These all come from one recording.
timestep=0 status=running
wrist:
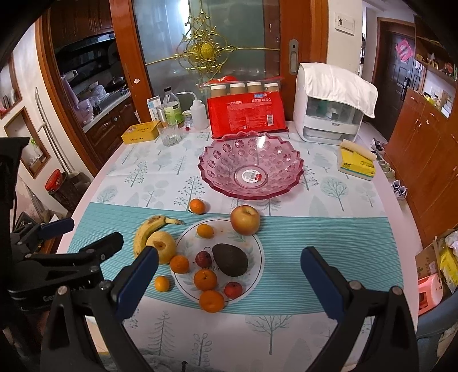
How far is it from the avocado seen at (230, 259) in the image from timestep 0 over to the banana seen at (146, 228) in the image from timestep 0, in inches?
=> 8.7 in.
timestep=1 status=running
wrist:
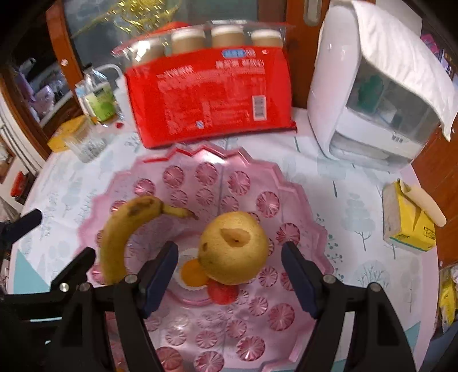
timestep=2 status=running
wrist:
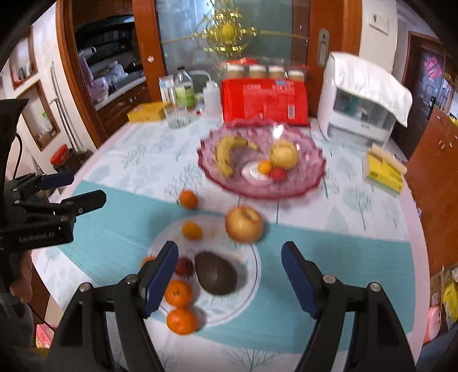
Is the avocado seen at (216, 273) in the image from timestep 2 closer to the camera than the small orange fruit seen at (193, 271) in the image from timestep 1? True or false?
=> False.
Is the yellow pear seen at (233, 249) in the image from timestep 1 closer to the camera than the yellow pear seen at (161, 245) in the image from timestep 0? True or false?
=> True.
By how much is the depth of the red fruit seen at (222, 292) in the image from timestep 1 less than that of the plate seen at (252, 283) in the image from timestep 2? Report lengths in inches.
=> 3.9 in.
